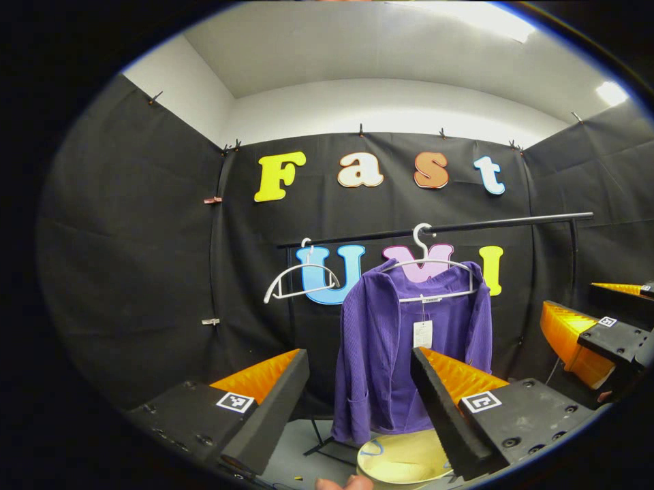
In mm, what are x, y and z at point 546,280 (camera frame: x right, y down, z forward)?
(1105, 205, 673)

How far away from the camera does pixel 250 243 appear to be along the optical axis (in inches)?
41.08

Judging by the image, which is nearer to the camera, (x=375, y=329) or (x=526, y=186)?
(x=375, y=329)

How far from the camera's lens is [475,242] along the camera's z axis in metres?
0.834

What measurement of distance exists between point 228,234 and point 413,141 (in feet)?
3.700

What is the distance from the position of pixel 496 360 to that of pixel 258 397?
132.0 cm

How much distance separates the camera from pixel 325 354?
94.3cm

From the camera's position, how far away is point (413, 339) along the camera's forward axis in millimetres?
452

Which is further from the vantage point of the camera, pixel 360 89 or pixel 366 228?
pixel 360 89

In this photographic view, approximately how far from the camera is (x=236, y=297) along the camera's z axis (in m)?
1.028

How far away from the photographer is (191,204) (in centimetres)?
91.3

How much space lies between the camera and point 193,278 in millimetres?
900

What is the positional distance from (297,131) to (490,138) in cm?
124.1

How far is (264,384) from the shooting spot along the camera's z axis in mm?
95

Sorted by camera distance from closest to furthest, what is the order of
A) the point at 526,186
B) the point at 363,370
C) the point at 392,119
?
1. the point at 363,370
2. the point at 526,186
3. the point at 392,119

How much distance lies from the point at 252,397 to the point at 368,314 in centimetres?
36.4

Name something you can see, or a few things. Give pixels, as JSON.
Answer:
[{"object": "purple cardigan", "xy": [401, 354]}, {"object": "black clothes rail", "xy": [507, 222]}, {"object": "round yellow hamper", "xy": [401, 461]}]

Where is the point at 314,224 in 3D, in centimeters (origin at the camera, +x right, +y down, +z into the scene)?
(-6.0, -11.0, 101.2)
